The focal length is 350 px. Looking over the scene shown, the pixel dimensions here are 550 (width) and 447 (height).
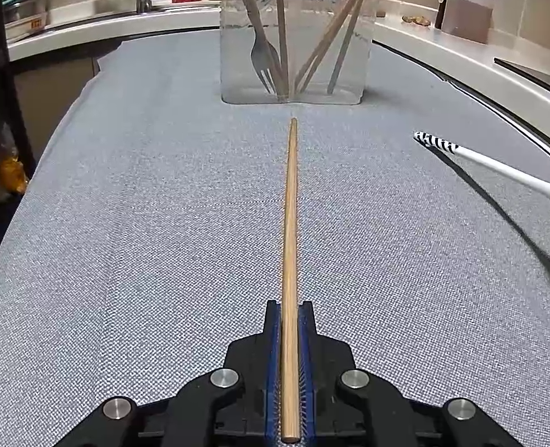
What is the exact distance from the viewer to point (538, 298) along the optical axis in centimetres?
13.8

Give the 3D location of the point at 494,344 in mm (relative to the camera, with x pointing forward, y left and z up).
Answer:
(120, -95, -52)

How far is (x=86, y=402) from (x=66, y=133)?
25.2cm

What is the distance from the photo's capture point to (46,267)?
14.4 cm

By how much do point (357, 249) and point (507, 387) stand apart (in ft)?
0.318

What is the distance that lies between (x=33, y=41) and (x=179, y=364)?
817mm

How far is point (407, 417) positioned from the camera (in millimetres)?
62

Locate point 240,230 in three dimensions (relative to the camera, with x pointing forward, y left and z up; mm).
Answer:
(172, 17, -3)

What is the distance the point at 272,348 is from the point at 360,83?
30.2cm

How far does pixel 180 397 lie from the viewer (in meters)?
0.072

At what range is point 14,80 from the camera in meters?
0.593

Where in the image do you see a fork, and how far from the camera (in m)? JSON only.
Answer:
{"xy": [265, 56], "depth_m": 0.292}

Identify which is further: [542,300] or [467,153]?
[467,153]

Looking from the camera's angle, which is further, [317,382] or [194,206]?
[194,206]

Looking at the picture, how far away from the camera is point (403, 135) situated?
27.4 centimetres

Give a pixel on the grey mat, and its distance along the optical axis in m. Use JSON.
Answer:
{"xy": [122, 253], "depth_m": 0.154}

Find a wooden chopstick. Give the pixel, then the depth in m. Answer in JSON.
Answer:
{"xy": [290, 225], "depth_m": 0.174}

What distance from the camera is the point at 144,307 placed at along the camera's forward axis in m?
0.132

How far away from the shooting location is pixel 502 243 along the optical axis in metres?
0.171

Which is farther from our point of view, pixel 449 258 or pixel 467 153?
pixel 467 153

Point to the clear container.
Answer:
(296, 28)
